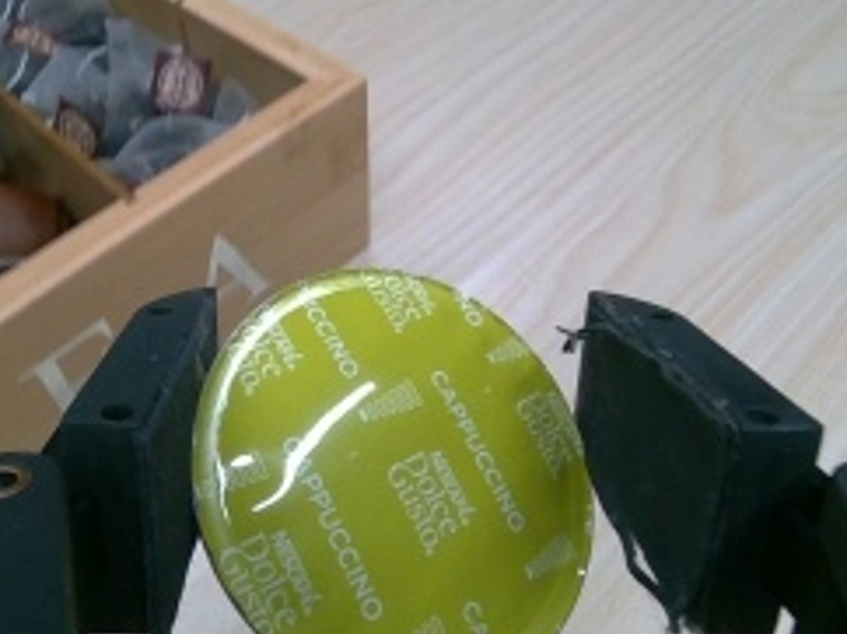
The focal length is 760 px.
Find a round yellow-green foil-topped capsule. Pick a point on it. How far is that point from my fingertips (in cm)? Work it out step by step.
Where the fingertips would meet: at (401, 362), depth ≈ 11.4 cm
Round yellow-green foil-topped capsule: at (393, 495), depth ≈ 7.8 cm
Ahead = object depth − fingertip depth = 7.8 − 11.4 = -3.6 cm
Right of the fingertips ≈ -0.4 cm
Down from the fingertips ≈ 1.1 cm
Total distance = √(ahead² + right² + down²) = √((-3.6)² + (-0.4)² + 1.1²) = 3.8 cm
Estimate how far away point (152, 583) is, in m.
0.074
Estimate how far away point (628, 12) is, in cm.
37.5
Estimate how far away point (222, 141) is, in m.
0.214
